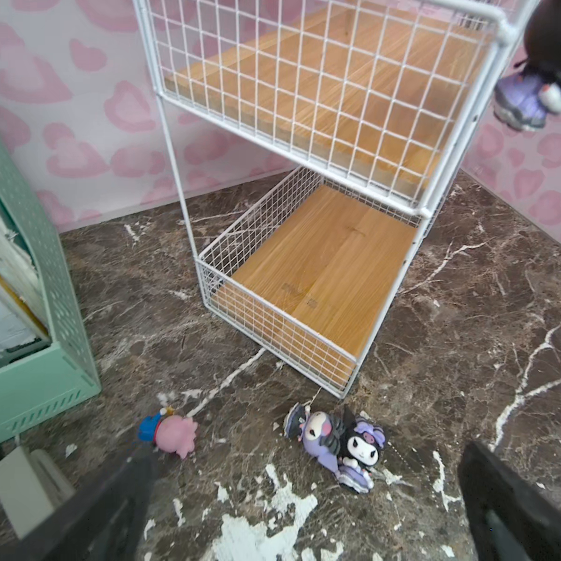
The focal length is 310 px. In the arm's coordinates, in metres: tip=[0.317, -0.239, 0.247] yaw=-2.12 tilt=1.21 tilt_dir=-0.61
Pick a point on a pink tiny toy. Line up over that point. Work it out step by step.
Pink tiny toy: at (169, 431)
Spot straight below the gripper: (265, 538)
Offset right in the picture ≈ -0.094 m
Offset up in the picture ≈ 0.069 m
Picture right, in the arm's axes = (cos(yaw), sin(yaw)) = (cos(-2.12), sin(-2.12)) = (-0.522, -0.853)
Picture up, in the arm's axes = (-sin(yaw), cos(yaw)) = (0.853, -0.522)
Move = offset right · picture right + offset up · picture up = -0.094 · (-0.522, -0.853) + 0.069 · (0.853, -0.522) = (0.108, 0.044) m
New position = tip + move = (0.317, -0.239) + (0.108, 0.044) = (0.425, -0.195) m
Distance to move = √(0.108² + 0.044²) = 0.117 m
Lined up before moving (within 0.02 m)? 0.117 ≥ 0.02, so no
